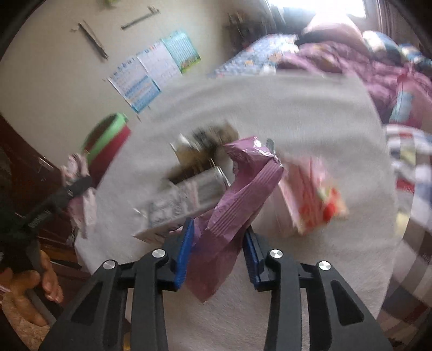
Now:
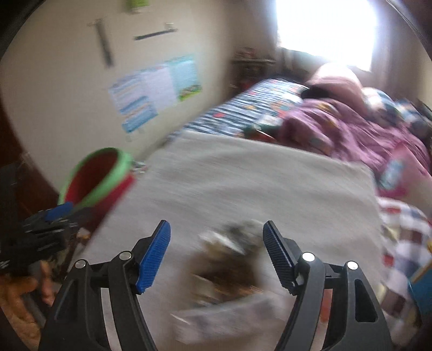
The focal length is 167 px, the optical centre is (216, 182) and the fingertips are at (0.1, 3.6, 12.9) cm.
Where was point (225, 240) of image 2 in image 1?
[189, 143]
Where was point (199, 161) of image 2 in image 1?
[183, 101]
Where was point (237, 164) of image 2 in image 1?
[217, 96]
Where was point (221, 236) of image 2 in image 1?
[187, 141]
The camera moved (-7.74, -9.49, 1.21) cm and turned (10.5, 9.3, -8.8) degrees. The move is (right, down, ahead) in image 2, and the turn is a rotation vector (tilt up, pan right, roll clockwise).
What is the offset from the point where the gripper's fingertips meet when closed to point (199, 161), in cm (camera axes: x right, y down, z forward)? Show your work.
Match in image 1: (183, 101)
Lens distortion: too large to triangulate
Depth by eye ≈ 36.0 cm
Right of the camera = (x - centre x) × depth / focal length = (199 - 216) × 36.0 / 167 = -3.7 cm
Down from the camera = (y - centre y) × depth / focal length = (161 - 182) × 36.0 / 167 = -4.5 cm
From the fingertips = (right, down, depth) - fingertips = (-3.7, -4.5, 36.0) - (0.1, 3.6, 12.9) = (-3.8, -8.1, 23.1) cm
Is that point where the fingertips would close? no
